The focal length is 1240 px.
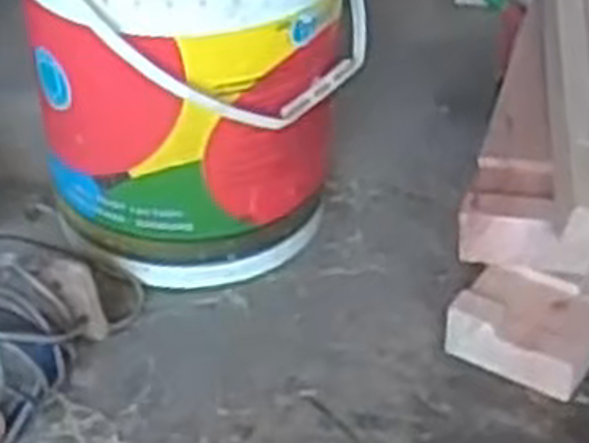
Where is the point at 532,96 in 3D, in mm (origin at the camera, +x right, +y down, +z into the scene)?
(227, -120, 1200)

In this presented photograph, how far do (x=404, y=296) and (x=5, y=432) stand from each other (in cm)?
38.2

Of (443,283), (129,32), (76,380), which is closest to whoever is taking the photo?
(129,32)

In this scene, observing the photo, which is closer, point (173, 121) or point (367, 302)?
point (173, 121)

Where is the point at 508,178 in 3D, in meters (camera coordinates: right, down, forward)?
(0.190, -0.039, 1.118)

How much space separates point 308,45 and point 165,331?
28.3cm

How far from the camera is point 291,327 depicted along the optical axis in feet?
3.645

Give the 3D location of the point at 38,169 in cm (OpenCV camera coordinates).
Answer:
(-25.5, -5.2, 122.5)

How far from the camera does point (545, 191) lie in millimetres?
1096

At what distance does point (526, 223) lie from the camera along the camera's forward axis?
3.455ft

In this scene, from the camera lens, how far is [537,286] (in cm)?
106.9

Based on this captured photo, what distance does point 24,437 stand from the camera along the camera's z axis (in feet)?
3.311

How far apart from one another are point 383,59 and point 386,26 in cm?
7.3

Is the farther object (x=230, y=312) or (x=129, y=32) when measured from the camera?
(x=230, y=312)

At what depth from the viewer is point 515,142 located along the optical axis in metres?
1.155

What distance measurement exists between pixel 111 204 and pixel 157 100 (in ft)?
0.450

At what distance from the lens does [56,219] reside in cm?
122.5

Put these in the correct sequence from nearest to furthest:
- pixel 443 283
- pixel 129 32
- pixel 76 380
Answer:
pixel 129 32 → pixel 76 380 → pixel 443 283

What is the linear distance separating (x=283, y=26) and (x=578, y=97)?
0.979 feet

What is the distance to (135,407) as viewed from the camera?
3.398 feet

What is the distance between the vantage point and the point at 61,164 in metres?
1.114

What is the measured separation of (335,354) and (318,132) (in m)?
0.205

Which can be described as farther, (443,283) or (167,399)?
(443,283)
